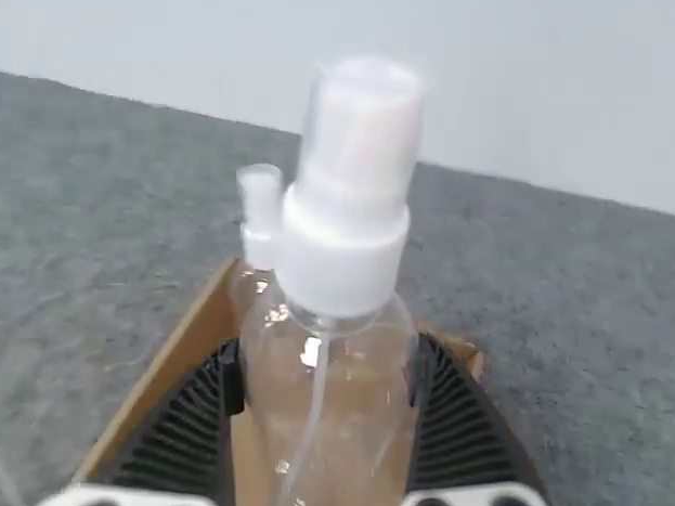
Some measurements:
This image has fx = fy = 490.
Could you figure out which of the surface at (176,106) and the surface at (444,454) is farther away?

That would be the surface at (176,106).

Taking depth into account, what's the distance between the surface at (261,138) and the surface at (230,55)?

Straight line: 7.2 centimetres.

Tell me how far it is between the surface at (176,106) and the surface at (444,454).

Close to 43.5 centimetres.

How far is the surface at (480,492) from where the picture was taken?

Depth: 7.6 centimetres.

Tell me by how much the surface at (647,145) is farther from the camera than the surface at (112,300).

By about 6.3 centimetres.

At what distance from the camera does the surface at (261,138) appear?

Looks like 43.9 centimetres.

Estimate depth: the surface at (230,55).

Close to 40.3 centimetres.

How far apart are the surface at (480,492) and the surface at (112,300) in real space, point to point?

Roughly 29.6 centimetres in a straight line.

